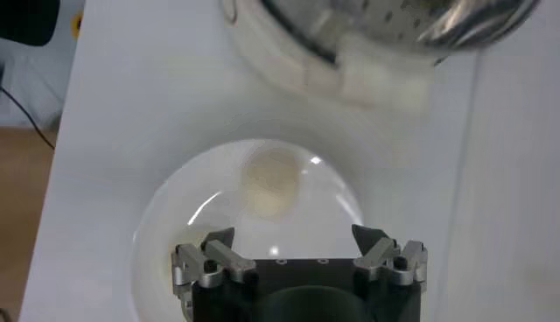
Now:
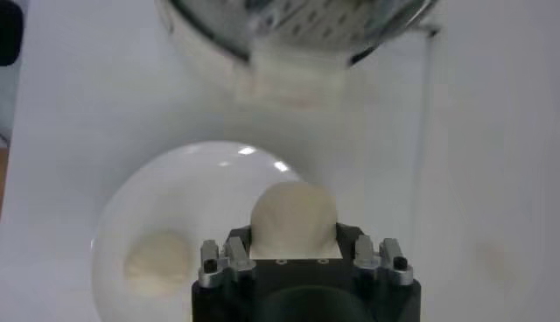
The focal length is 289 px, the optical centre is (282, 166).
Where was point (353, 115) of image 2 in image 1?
[400, 123]
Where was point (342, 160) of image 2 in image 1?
[386, 168]
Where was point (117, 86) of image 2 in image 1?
[170, 73]
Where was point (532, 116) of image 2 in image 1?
out of view
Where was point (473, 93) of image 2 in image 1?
[521, 108]
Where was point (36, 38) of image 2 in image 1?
[94, 18]
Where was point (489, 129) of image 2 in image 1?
[533, 147]
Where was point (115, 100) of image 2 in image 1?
[167, 88]
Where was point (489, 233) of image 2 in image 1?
[525, 254]
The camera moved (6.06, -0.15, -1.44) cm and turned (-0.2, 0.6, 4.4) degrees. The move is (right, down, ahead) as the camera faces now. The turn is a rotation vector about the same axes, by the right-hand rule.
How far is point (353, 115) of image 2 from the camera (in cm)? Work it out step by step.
In image 1: (400, 123)
Lens distortion: small
With the camera's turn undone = (400, 123) rotated by (0.2, -0.6, -4.4) degrees = (393, 113)
Parallax in x = 393 - 353 = 40 px
Pixels from centre = 393 - 282 = 111 px
Depth = (focal length * move right - pixels from centre * move ahead) / parallax = (289 * 6.06 - 111 * (-1.44)) / 40 = (1751.34 - (-159.84)) / 40 = 1911.18 / 40 = 47.8 cm
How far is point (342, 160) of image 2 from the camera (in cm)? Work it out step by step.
In image 1: (386, 168)
Lens distortion: small
With the camera's turn undone = (386, 168) rotated by (0.2, -0.6, -4.4) degrees = (382, 159)
Parallax in x = 382 - 342 = 40 px
Pixels from centre = 382 - 282 = 100 px
Depth = (focal length * move right - pixels from centre * move ahead) / parallax = (289 * 6.06 - 100 * (-1.44)) / 40 = (1751.34 - (-144)) / 40 = 1895.34 / 40 = 47.4 cm
